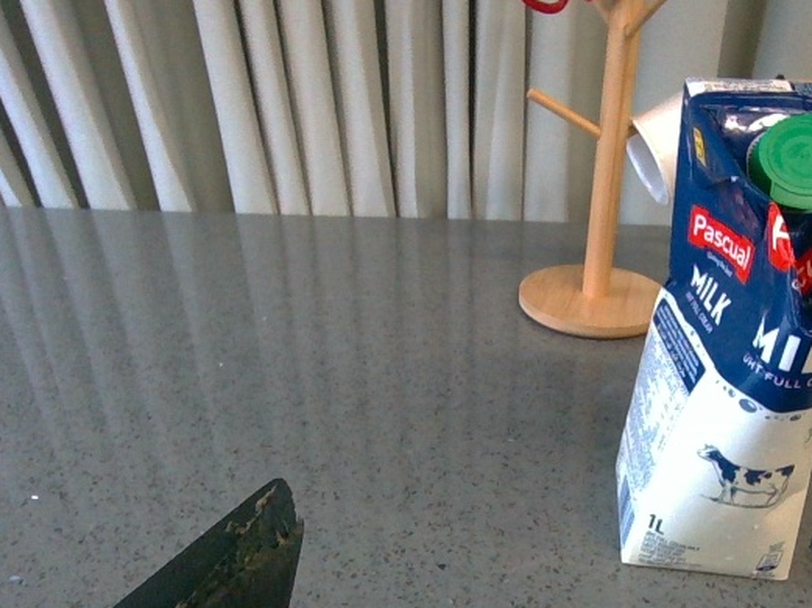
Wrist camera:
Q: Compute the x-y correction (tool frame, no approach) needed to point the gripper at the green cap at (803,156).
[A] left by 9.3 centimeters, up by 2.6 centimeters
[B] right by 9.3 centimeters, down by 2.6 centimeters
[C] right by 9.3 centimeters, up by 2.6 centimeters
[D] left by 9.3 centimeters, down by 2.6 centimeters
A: C
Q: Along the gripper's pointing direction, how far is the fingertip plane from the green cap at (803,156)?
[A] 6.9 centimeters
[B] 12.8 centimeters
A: B
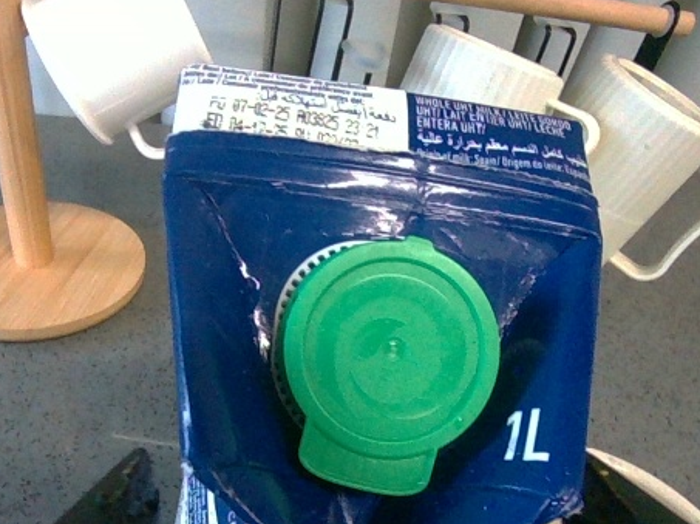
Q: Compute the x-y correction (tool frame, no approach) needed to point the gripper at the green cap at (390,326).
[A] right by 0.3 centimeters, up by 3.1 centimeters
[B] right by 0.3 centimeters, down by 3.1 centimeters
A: A
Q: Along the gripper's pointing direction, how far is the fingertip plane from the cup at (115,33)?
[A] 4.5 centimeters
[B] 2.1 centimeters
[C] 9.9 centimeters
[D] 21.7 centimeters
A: D
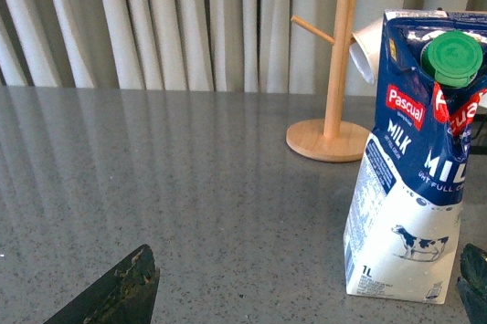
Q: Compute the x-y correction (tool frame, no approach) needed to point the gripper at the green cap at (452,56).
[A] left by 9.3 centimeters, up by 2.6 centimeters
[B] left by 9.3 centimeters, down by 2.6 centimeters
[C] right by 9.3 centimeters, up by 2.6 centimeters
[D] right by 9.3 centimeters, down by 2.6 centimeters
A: C
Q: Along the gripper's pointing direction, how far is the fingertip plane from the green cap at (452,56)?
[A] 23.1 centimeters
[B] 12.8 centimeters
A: B
